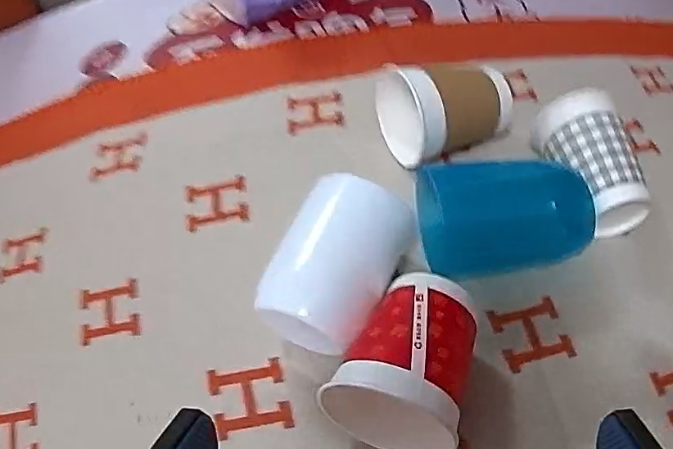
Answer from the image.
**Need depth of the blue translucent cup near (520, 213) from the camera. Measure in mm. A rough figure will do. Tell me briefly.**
Somewhere near 285 mm.

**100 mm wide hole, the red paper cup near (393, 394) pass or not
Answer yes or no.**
Yes

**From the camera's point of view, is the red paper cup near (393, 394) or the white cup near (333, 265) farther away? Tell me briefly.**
The white cup is the more distant one.

